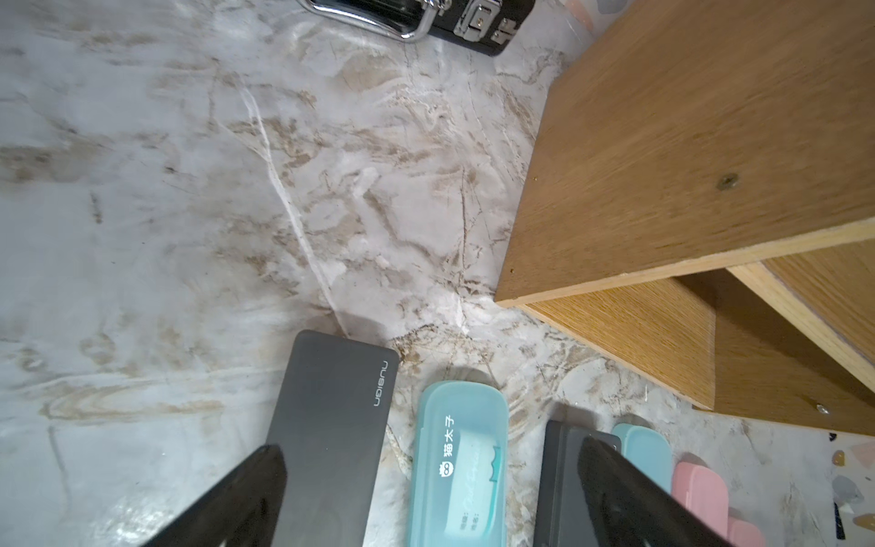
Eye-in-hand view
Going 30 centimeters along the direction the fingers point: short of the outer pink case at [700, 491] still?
No.
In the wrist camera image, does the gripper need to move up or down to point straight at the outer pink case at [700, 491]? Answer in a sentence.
I'd say down.
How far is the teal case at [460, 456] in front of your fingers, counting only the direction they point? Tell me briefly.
Close to 8.4 centimeters.
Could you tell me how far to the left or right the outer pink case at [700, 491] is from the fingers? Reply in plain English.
For the outer pink case at [700, 491]: 28.8 centimeters to the right.
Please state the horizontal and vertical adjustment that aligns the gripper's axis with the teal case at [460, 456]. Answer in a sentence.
Aligning the claw with the teal case at [460, 456] in the tool frame takes 2.0 centimeters to the right and 11.7 centimeters down.
